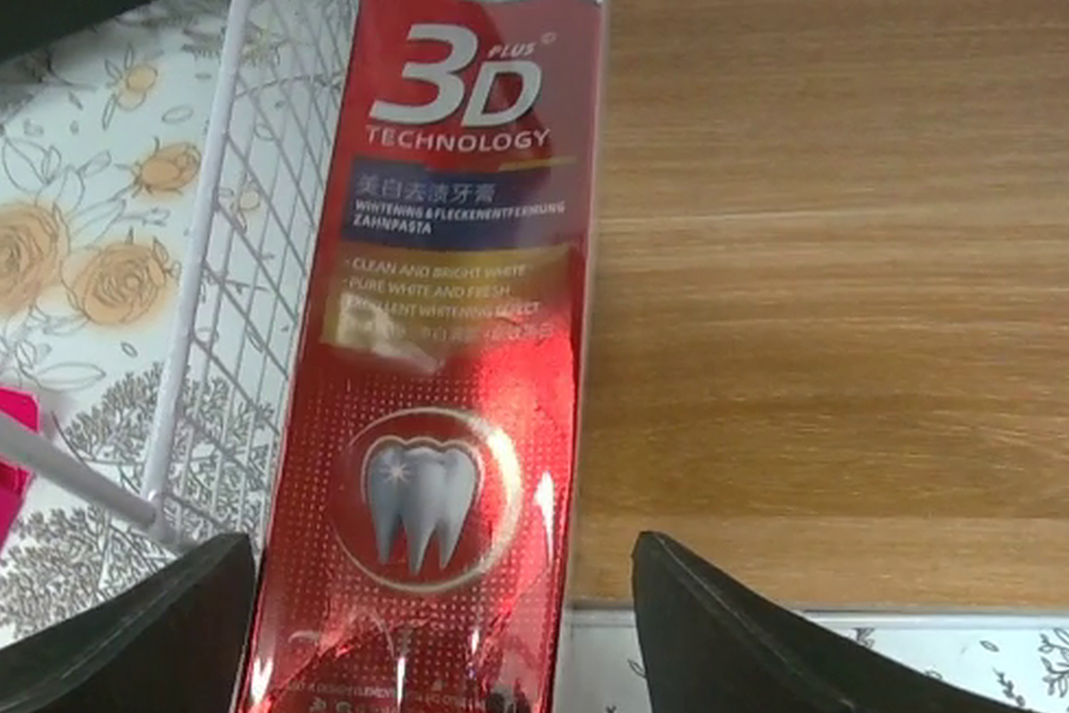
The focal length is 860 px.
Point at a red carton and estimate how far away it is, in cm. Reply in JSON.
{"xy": [405, 644], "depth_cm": 14.2}
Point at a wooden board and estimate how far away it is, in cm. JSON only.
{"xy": [866, 359], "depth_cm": 19.1}
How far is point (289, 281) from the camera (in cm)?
23.6
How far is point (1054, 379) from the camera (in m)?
0.183
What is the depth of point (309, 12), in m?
0.268
